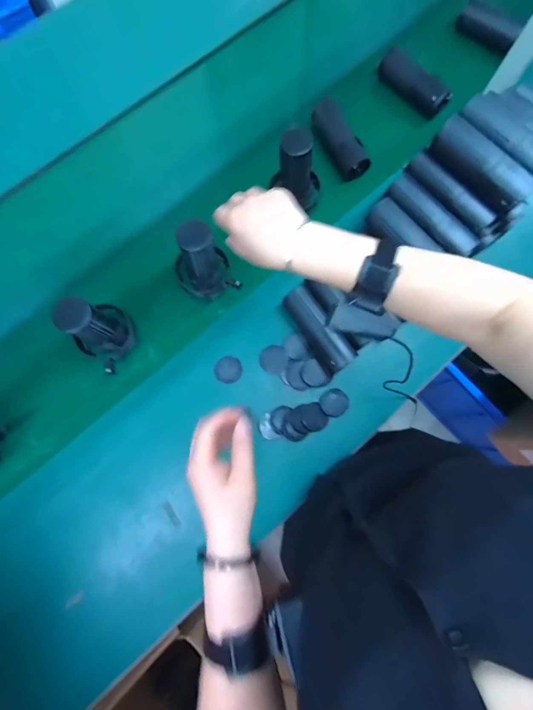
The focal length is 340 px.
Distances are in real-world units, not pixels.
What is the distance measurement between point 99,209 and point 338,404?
746 millimetres

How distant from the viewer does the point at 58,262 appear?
2.546 feet

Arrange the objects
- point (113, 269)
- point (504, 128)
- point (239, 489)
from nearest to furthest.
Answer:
1. point (239, 489)
2. point (504, 128)
3. point (113, 269)

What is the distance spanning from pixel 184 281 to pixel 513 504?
555mm

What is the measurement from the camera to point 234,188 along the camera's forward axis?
0.970 m

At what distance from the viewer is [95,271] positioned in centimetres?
83.2

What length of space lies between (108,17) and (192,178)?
0.395 metres

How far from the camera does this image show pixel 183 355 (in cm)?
69.4

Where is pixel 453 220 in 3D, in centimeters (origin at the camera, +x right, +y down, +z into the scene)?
(28.8, -20.8, 52.2)

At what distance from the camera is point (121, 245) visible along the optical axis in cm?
87.2

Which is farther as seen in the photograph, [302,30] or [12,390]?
[302,30]

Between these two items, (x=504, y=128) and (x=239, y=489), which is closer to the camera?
(x=239, y=489)

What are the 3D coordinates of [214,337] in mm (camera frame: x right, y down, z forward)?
(-107, -35, 698)

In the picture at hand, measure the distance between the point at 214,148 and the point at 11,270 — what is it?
0.591 meters

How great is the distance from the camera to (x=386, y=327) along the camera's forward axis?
35.7cm

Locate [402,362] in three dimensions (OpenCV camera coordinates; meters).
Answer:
(0.246, 0.014, 0.610)

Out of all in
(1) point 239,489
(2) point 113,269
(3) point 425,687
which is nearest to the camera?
(3) point 425,687

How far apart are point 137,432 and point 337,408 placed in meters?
0.408

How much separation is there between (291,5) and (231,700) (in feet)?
4.269

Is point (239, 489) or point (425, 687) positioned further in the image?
point (239, 489)

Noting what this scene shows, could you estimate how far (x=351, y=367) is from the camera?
62.1 centimetres

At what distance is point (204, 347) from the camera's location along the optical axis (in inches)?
27.51

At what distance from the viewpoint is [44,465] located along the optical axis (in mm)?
690
